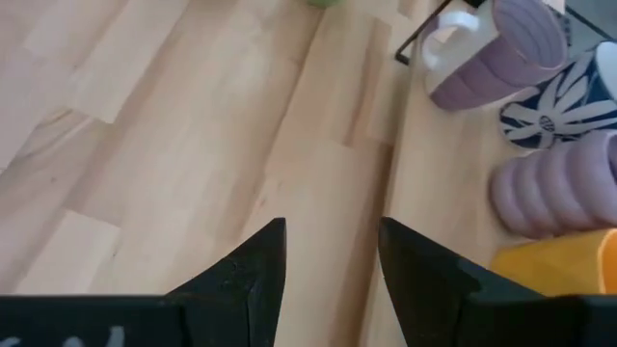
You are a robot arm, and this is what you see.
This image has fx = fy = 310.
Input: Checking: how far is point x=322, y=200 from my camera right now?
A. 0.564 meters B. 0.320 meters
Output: B
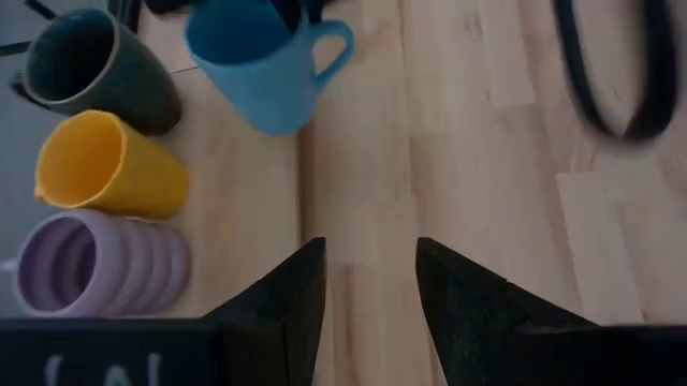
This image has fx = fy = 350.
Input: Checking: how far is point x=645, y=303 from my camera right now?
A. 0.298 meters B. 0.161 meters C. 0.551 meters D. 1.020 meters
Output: A
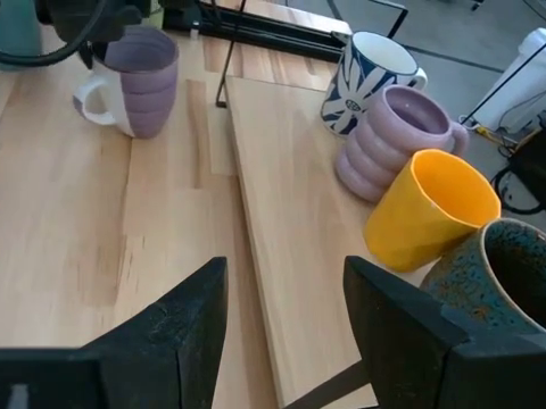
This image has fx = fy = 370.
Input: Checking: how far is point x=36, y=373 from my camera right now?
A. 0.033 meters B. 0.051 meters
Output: A
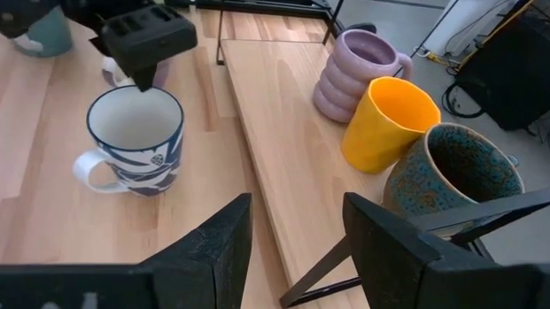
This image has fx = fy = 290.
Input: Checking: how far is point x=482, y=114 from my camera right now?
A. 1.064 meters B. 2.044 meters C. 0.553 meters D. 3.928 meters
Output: B
